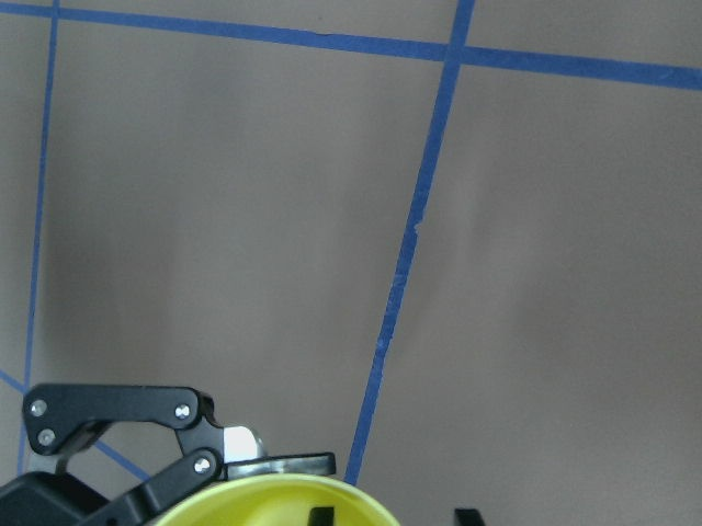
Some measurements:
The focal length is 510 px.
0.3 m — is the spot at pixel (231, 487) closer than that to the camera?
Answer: Yes
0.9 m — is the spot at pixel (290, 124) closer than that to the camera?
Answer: Yes
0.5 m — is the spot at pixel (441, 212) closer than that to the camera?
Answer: Yes
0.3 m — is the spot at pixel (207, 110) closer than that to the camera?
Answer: No
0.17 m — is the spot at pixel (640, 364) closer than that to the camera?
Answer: No
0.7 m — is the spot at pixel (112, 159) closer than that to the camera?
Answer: Yes
